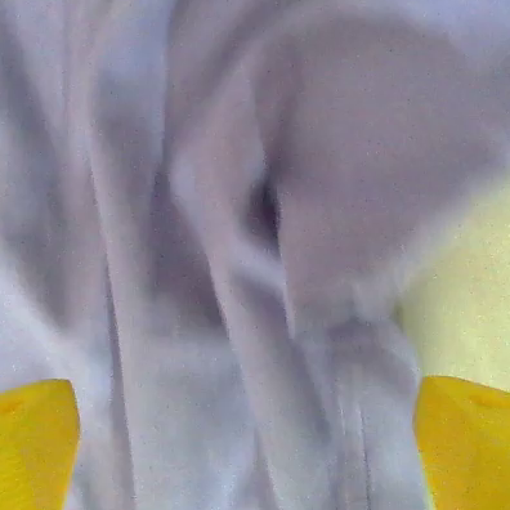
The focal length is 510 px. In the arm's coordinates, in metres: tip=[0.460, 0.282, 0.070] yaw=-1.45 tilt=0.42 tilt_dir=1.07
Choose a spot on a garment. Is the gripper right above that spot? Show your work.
Garment: at (157, 148)
Where the gripper would land: (301, 311)
Error right in the picture ≈ -0.042 m
Error up in the picture ≈ 0.042 m
Picture right, in the arm's axes = (cos(yaw), sin(yaw)) = (cos(-1.45), sin(-1.45)) = (0.121, -0.993)
Picture up, in the arm's axes = (-sin(yaw), cos(yaw)) = (0.993, 0.121)
Move = error right × picture right + error up × picture up = -0.042 × (0.121, -0.993) + 0.042 × (0.993, 0.121) = (0.037, 0.047) m
Target = tip + move = (0.460, 0.282) + (0.037, 0.047) = (0.497, 0.329) m
Length of the move = √(0.037² + 0.047²) = 0.060 m
Lined up (within 0.02 m)? 0.060 ≥ 0.02, so no
